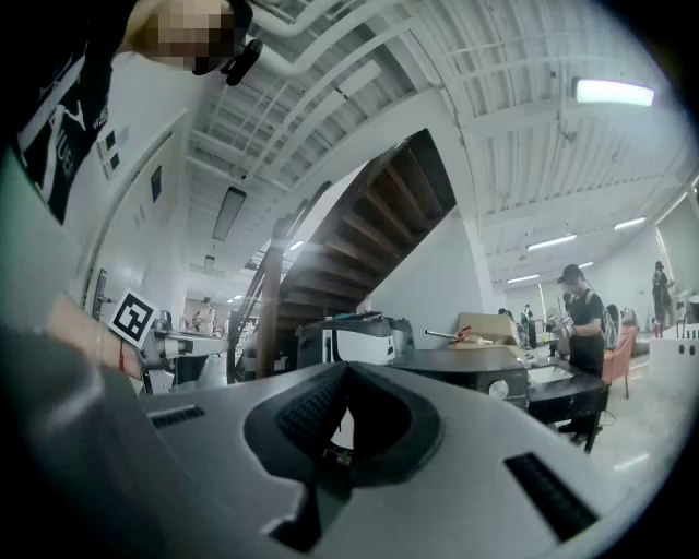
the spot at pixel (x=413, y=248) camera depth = 218.3 cm
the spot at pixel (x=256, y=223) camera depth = 244.4 cm
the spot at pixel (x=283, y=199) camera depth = 189.1 cm
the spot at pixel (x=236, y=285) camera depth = 477.9 cm
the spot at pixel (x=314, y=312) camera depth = 219.5 cm
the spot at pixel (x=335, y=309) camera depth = 234.9 cm
